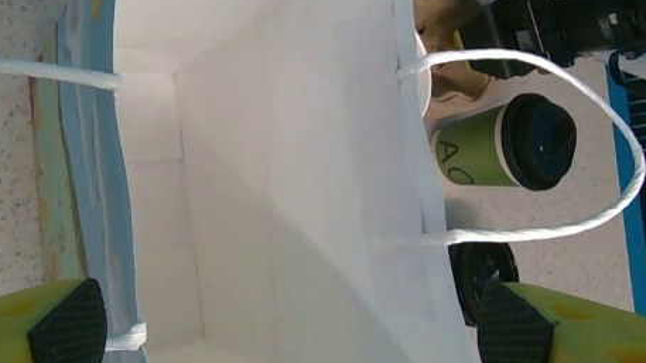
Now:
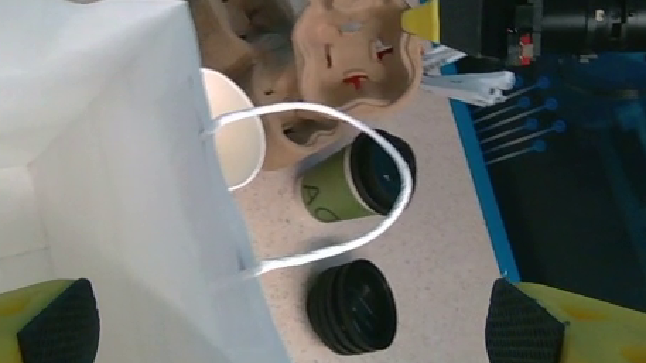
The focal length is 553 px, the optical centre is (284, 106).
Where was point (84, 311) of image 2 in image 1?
on the gripper
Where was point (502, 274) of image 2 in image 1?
[632, 274]
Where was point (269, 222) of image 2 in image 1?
hidden
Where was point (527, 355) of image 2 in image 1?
on the gripper
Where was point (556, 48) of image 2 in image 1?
moved
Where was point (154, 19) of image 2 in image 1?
out of view
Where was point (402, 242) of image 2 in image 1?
[530, 218]
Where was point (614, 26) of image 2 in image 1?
moved
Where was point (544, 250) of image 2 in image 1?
out of view
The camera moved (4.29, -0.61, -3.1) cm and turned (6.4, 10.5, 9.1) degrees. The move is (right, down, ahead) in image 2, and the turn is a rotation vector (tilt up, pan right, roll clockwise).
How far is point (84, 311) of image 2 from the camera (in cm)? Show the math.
Same point in image 1: it moves with the camera, so can't triangulate
Depth by eye ≈ 8.8 cm
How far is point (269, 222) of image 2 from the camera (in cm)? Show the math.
Same point in image 1: hidden, so can't triangulate
Depth by eye ≈ 58.8 cm
